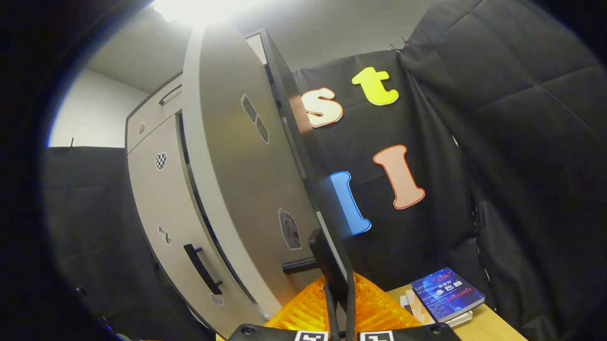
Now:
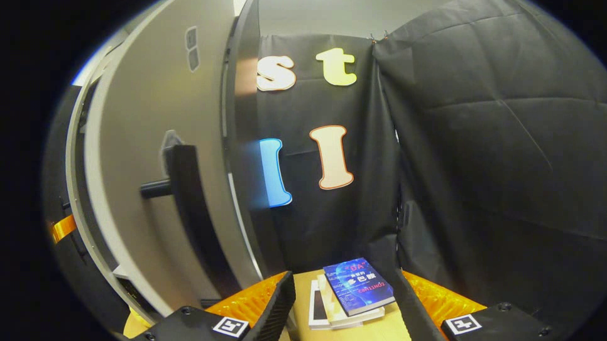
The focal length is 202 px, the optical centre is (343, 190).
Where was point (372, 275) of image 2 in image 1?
[458, 282]
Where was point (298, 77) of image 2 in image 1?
[344, 106]
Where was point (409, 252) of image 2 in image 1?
[491, 252]
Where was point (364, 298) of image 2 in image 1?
[452, 305]
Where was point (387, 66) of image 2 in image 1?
[421, 74]
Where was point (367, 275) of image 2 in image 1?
[454, 283]
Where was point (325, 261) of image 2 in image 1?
[411, 277]
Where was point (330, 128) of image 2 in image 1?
[390, 149]
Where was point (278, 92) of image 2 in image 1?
[331, 125]
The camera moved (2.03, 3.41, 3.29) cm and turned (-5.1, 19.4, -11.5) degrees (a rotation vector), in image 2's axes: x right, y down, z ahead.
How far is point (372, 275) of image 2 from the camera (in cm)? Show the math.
In image 1: (458, 282)
Lens distortion: too large to triangulate
Estimated depth ≈ 62.1 cm
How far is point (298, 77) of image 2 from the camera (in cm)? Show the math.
In image 1: (344, 106)
Lens distortion: too large to triangulate
Estimated depth ≈ 76.7 cm
